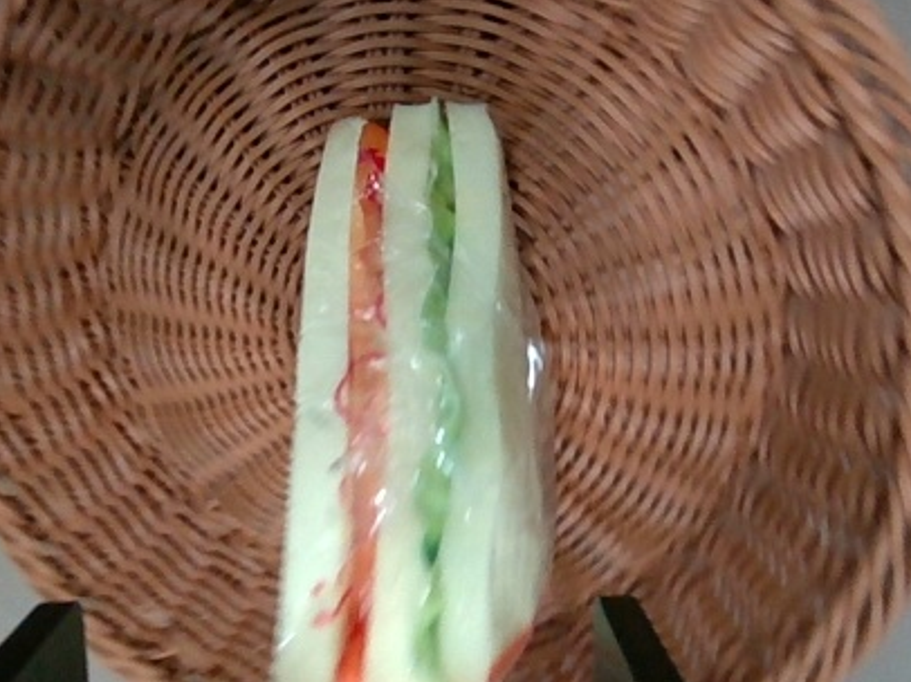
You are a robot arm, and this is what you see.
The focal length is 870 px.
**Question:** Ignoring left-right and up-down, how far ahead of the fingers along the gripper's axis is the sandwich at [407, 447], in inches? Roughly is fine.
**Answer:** 1

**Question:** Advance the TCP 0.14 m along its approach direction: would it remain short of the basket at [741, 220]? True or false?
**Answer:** False.

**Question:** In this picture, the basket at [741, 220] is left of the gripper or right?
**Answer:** right

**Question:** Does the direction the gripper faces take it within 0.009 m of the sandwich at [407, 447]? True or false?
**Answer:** False.

